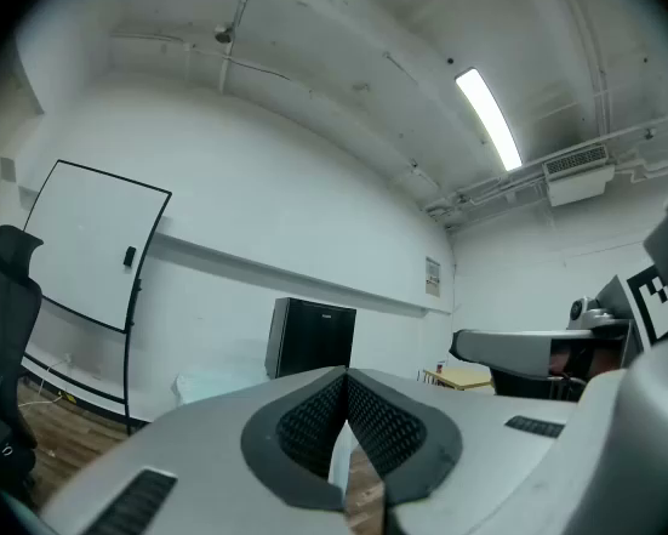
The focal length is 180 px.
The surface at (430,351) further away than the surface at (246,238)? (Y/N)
Y.

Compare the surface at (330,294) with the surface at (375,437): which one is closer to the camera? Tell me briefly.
The surface at (375,437), it seems.

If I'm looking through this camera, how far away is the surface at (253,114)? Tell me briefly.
Approximately 1.5 meters.

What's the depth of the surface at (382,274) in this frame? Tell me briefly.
Approximately 1.9 meters.

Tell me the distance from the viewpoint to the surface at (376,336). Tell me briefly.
Maybe 1.9 meters.

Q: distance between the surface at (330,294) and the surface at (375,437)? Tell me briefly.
Around 1.7 meters.

